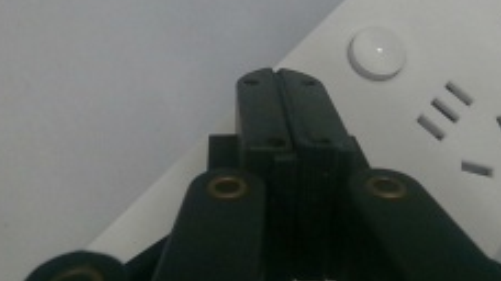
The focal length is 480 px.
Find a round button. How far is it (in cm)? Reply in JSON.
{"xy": [376, 53], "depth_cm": 12.4}
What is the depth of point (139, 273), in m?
0.062
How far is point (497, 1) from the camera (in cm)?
13.4
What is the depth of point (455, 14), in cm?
13.2
